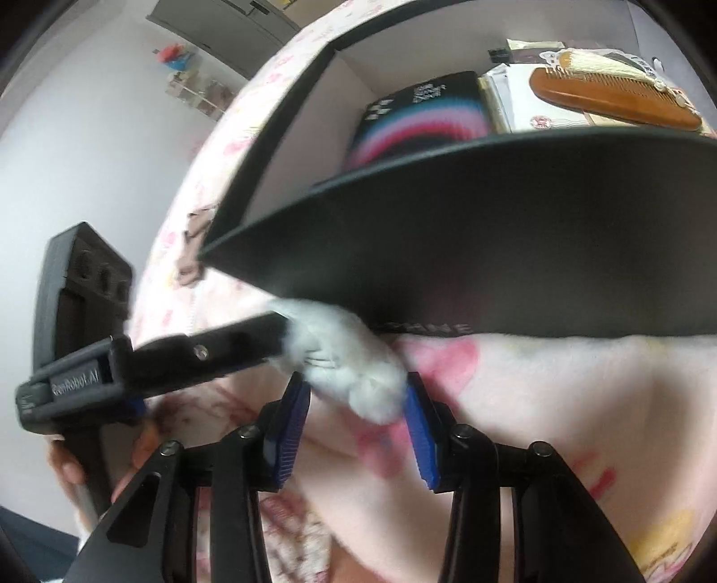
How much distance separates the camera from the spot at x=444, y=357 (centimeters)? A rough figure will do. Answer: Roughly 12 centimeters.
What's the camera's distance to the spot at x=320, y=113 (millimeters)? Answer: Roughly 161 millimeters.
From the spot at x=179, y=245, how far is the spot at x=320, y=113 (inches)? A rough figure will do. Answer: Roughly 17 inches.
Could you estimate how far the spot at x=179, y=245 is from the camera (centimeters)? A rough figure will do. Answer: Roughly 46 centimeters.
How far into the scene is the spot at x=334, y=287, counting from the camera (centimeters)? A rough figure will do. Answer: Roughly 11 centimeters.
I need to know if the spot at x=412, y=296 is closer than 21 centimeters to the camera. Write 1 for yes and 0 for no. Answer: 1
